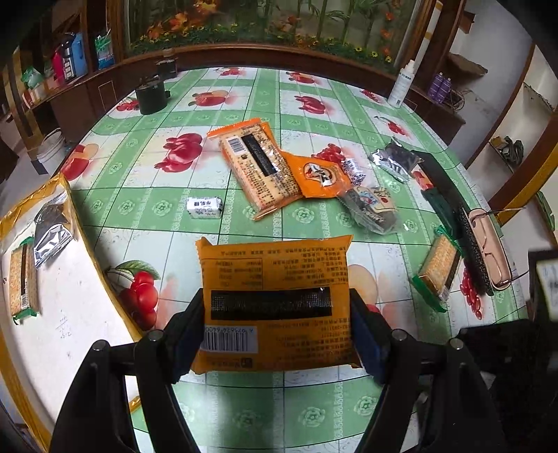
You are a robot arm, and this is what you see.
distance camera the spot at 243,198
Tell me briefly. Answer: 0.228 meters, roughly.
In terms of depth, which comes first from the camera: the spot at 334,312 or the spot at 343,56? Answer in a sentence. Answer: The closer one is the spot at 334,312.
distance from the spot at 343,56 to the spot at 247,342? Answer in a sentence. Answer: It comes to 1.445 meters.
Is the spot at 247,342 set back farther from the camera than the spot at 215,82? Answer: Nope
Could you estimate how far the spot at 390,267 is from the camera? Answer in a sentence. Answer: The depth is 0.208 meters.
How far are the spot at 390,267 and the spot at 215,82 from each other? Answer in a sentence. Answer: I get 0.524 meters.
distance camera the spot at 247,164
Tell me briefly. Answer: Roughly 0.214 meters from the viewpoint.
